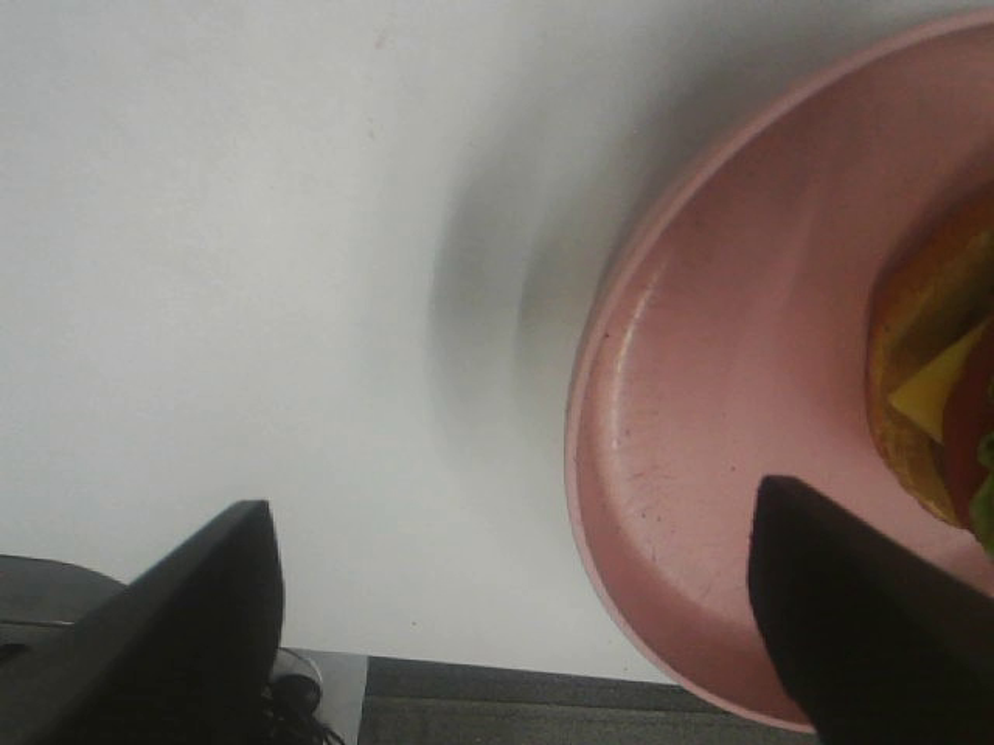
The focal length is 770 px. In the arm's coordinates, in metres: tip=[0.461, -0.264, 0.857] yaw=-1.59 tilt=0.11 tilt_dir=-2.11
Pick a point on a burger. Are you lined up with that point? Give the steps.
Burger: pixel (938, 388)
Spot straight below the gripper: (455, 312)
Gap right in the picture ≈ 0.120 m
Gap up in the picture ≈ -0.012 m
Picture right, in the arm's axes = (cos(yaw), sin(yaw)) = (cos(-1.59), sin(-1.59)) = (-0.019, -1.000)
Picture up, in the arm's axes = (-sin(yaw), cos(yaw)) = (1.000, -0.019)
Move = gap right · picture right + gap up · picture up = 0.120 · (-0.019, -1.000) + (-0.012) · (1.000, -0.019) = (-0.014, -0.120) m
Target = tip + move = (0.461, -0.264) + (-0.014, -0.120) = (0.447, -0.384) m
Distance to move = √((-0.014)² + (-0.120)²) = 0.121 m
Lined up (within 0.02 m)? 0.121 ≥ 0.02, so no
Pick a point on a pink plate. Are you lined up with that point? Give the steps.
Pink plate: pixel (701, 435)
Spot straight below the gripper: (455, 312)
Gap right in the picture ≈ 0.071 m
Gap up in the picture ≈ -0.039 m
Picture right, in the arm's axes = (cos(yaw), sin(yaw)) = (cos(-1.59), sin(-1.59)) = (-0.019, -1.000)
Picture up, in the arm's axes = (-sin(yaw), cos(yaw)) = (1.000, -0.019)
Move = gap right · picture right + gap up · picture up = 0.071 · (-0.019, -1.000) + (-0.039) · (1.000, -0.019) = (-0.040, -0.070) m
Target = tip + move = (0.461, -0.264) + (-0.040, -0.070) = (0.421, -0.334) m
Distance to move = √((-0.040)² + (-0.070)²) = 0.081 m
Lined up (within 0.02 m)? 0.081 ≥ 0.02, so no
